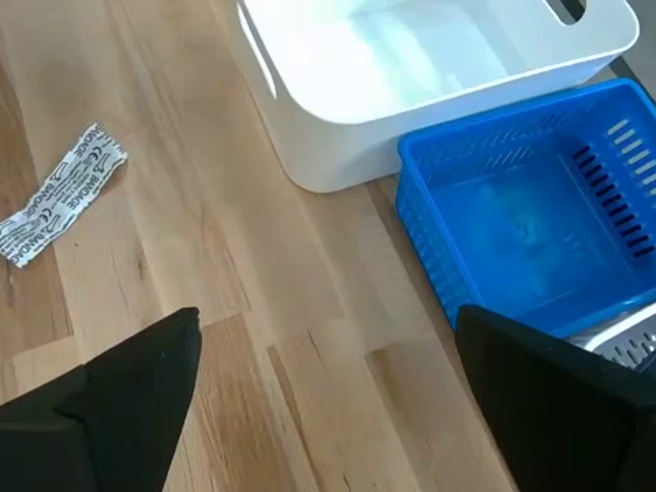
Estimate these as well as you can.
Operator: To push the ribbed blue bin near <561, 204> off the farther of the photo's left and right edges, which side of it do I poke, left or right?
Robot: Right
Operator: Sorting detections by x descending, would the ribbed blue bin near <561, 204> come before or after an object sitting exactly at the image centre?
Robot: Before
